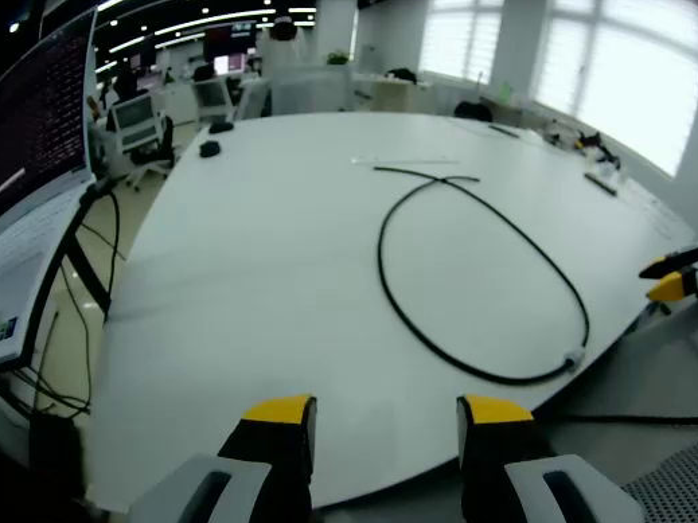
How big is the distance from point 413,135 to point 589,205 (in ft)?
1.97

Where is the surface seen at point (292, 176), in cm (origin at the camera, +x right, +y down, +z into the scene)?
(-11.8, -17.2, 55.7)

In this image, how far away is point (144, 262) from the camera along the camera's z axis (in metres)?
0.35

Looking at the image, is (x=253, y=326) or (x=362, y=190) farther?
(x=362, y=190)

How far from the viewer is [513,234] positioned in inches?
17.00

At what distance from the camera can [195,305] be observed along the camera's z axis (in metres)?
0.30

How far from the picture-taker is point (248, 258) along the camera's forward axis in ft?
1.19

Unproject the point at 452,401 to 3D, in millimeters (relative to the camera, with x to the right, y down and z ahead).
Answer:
(90, 126, 221)

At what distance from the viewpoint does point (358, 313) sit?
300 mm

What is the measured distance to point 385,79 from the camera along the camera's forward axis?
9.453 feet

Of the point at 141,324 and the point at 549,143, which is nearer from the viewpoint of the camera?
the point at 141,324

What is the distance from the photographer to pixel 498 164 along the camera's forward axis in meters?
0.72

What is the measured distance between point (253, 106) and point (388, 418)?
141.9 centimetres

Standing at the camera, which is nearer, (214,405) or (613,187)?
(214,405)

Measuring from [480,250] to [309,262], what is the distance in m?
0.25

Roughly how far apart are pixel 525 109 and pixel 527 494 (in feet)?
9.78

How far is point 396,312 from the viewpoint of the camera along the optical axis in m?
0.30
